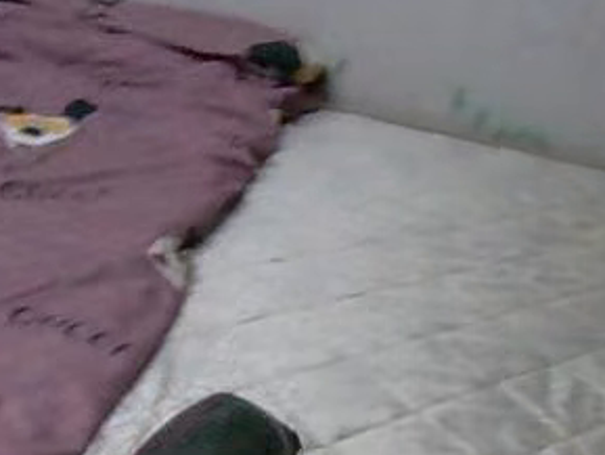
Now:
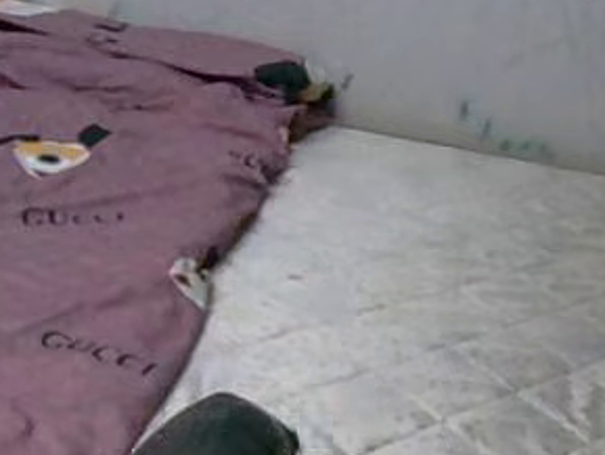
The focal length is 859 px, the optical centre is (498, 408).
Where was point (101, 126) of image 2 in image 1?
[88, 101]
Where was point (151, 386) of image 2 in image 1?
[123, 366]
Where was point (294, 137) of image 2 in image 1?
[285, 118]
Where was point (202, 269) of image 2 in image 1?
[182, 249]
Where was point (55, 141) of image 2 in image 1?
[39, 114]
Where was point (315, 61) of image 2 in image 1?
[309, 44]
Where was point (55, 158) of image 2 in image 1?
[39, 131]
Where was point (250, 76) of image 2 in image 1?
[243, 55]
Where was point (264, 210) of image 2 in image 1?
[250, 192]
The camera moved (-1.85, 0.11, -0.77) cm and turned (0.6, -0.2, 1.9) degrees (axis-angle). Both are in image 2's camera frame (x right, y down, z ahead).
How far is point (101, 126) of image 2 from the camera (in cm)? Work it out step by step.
In image 1: (88, 101)
Lens distortion: small
With the camera's turn undone = (88, 101) rotated by (-0.6, 0.2, -1.9) degrees = (83, 125)
Parallax in x = 83 − 101 = -18 px
Pixels from centre = 83 − 498 = -415 px
Depth = (focal length × move right − pixels from centre × move ahead) / parallax = (859 × (-1.85) − (-415) × (-0.77)) / (-18) = (-1589.15 − 319.55) / (-18) = -1908.7 / (-18) = 106.0 cm
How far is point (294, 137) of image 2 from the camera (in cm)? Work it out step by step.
In image 1: (285, 118)
Lens distortion: small
With the camera's turn undone = (285, 118) rotated by (-0.6, 0.2, -1.9) degrees = (280, 135)
Parallax in x = 280 − 294 = -14 px
Pixels from centre = 280 − 498 = -218 px
Depth = (focal length × move right − pixels from centre × move ahead) / parallax = (859 × (-1.85) − (-218) × (-0.77)) / (-14) = (-1589.15 − 167.86) / (-14) = -1757.01 / (-14) = 125.5 cm
